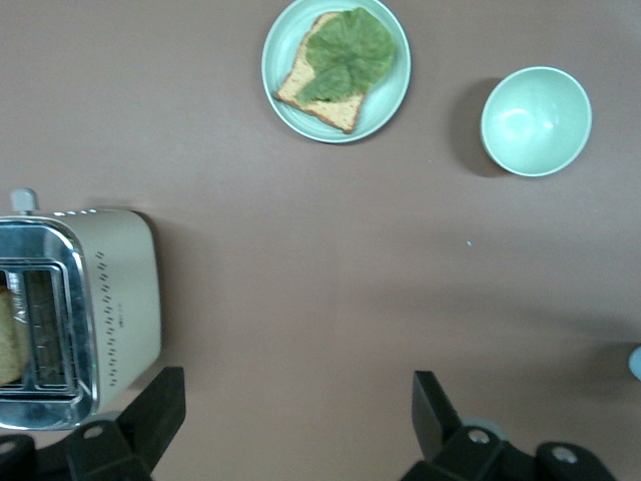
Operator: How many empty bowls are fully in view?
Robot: One
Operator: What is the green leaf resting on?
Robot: A slice of bread
Operator: Is the distance from the camera to the spot at pixel (9,336) smaller than the distance from the camera to the spot at pixel (152,209)? Reply YES or NO.
Robot: YES
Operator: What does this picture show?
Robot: Seen from above, a grey-brown surface holds a toaster with bread in it, a plate with a leaf-topped slice of bread and an empty mint-green bowl, with black gripper fingers at the bottom edge.
